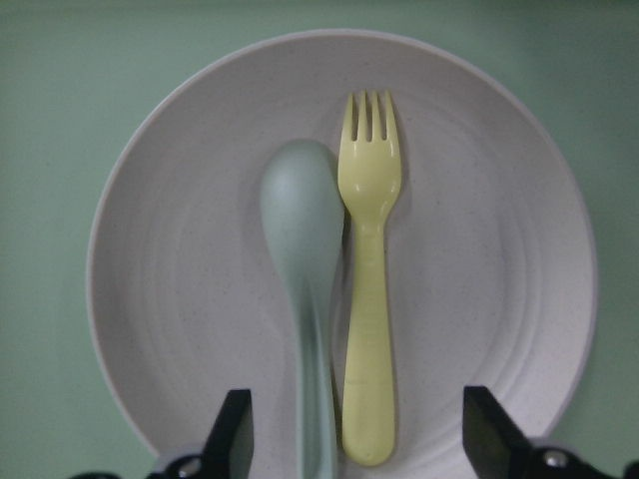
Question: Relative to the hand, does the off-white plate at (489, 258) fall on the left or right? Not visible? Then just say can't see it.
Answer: Right

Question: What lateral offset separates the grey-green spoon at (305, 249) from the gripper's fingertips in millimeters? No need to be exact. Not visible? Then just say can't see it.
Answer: Left 19mm

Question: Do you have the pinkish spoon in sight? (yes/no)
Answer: No

